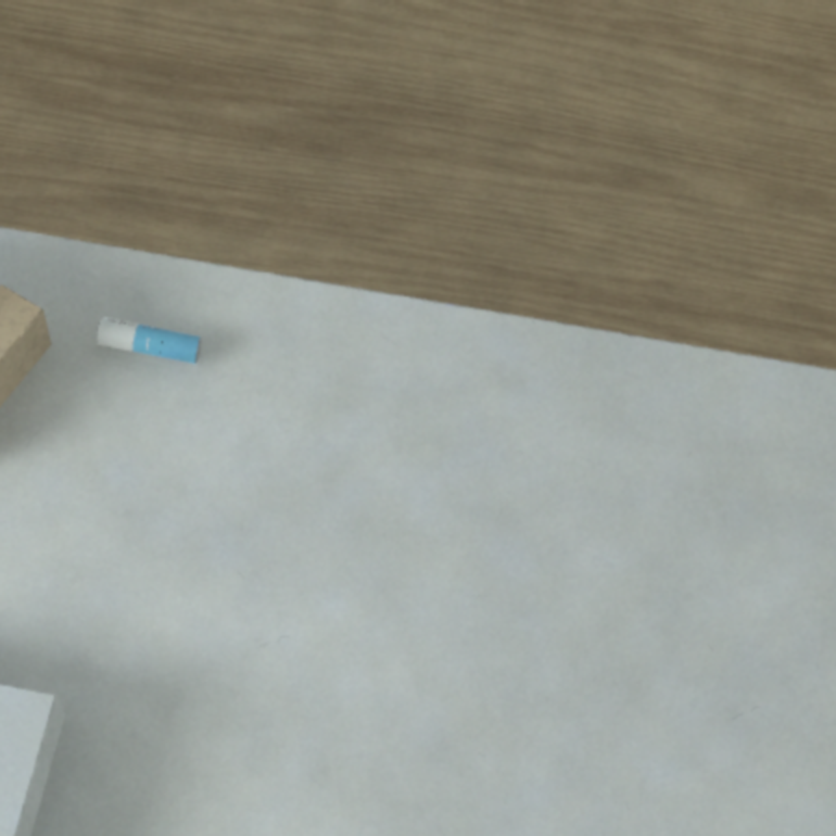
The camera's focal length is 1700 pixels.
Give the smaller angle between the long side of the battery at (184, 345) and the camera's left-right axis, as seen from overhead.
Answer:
10°
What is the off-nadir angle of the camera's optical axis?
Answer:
25°
